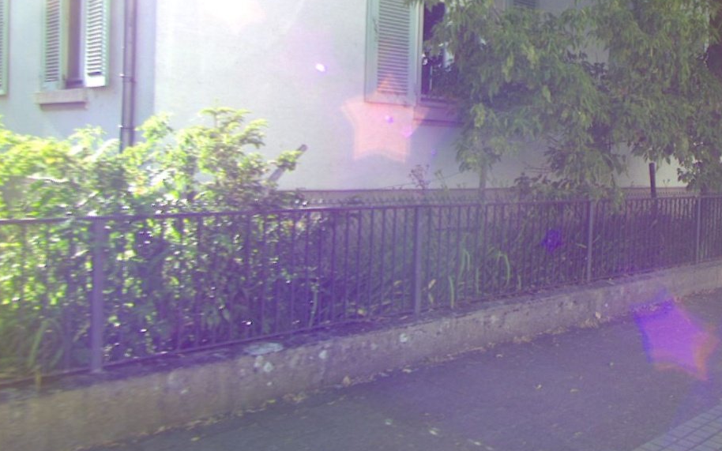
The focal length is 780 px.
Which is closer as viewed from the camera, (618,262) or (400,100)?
(618,262)

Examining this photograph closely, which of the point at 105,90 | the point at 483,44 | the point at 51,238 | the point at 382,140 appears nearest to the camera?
the point at 51,238

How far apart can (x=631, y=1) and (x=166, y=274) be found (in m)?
5.48

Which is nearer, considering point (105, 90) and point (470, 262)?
point (470, 262)

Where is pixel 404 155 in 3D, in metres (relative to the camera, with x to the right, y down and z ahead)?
(0.48, -0.72, 8.41)

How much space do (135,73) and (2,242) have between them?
125 inches

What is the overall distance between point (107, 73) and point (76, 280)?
12.9 ft

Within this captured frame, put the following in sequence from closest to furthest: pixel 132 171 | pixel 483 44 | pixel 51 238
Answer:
pixel 51 238, pixel 132 171, pixel 483 44

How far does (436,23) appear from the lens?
6.62 m

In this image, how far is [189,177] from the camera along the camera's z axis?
4854 millimetres

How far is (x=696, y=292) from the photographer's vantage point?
7.80m

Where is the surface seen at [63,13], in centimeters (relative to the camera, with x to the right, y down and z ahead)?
(-297, -207, 822)

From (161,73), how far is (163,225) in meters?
2.86

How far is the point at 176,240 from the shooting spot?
4210 mm

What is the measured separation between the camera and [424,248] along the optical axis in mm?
5657

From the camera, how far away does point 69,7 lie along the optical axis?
875 centimetres

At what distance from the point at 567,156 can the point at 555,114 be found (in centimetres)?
38

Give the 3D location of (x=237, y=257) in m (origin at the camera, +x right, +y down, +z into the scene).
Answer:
(-0.67, 0.16, 4.49)

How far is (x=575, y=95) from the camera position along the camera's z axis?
6.68 meters

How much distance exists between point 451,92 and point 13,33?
17.2 ft

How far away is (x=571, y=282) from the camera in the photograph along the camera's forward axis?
6662 mm

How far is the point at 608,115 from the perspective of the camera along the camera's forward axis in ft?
22.2

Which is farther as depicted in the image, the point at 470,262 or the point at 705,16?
the point at 705,16
